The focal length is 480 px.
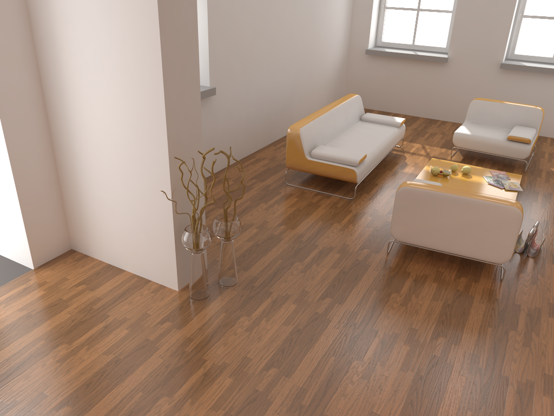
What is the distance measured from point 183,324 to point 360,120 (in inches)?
164

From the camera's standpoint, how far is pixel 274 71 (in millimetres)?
6186

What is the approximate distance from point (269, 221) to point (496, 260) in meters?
1.96

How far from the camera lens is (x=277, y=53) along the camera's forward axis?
6158 millimetres

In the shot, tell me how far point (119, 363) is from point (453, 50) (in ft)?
22.3

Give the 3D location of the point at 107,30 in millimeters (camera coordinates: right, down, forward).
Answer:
(-1017, -1069, 2887)

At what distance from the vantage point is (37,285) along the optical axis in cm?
349

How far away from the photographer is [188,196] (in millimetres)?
3078

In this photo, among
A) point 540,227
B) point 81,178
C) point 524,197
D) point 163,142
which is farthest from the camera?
point 524,197

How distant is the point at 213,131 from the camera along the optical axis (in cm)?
533

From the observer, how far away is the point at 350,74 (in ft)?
27.6

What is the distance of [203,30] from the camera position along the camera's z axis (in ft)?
15.9

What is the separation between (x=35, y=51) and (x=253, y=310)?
231cm

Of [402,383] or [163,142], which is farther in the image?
[163,142]

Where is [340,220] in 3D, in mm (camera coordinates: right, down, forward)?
(605, 121, 4564)

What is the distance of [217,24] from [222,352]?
3429 millimetres

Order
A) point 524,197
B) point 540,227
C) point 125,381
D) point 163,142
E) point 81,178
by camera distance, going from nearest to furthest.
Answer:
point 125,381 → point 163,142 → point 81,178 → point 540,227 → point 524,197

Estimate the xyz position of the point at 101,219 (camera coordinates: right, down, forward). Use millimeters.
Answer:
(-1321, 83, 3611)

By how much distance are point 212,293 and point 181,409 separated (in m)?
1.04

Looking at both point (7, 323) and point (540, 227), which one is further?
point (540, 227)

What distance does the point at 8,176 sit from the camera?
3.37m

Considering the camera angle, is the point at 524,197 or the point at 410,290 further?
the point at 524,197

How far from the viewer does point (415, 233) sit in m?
3.81
